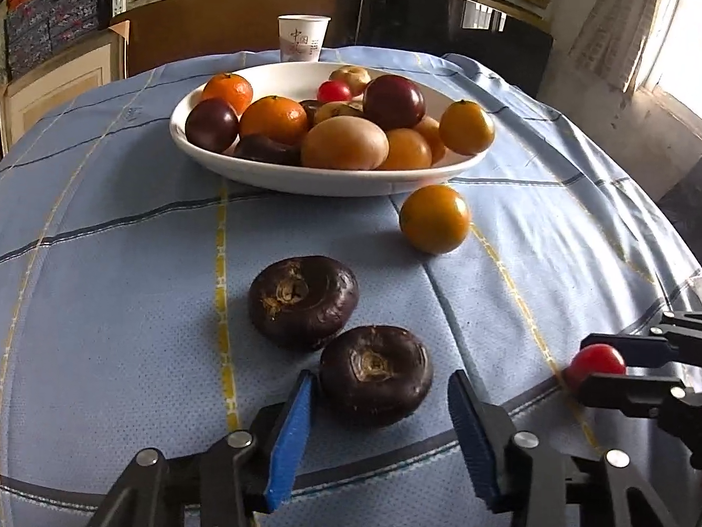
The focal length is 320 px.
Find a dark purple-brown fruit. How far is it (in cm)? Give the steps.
Location: (376, 373)
Endpoints: (319, 376), (432, 376)
Span in pixels = 432 - 319 = 113 px
True span ≈ 4.2 cm
Depth = focal length × true span / span in pixels = 320 × 4.2 / 113 = 11.9 cm
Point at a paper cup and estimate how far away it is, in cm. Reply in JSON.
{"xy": [300, 32], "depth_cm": 30.5}
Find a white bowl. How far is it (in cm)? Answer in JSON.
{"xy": [297, 82], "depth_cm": 28.1}
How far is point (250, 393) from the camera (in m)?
0.119
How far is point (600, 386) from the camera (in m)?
0.117
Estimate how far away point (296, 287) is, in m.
0.130
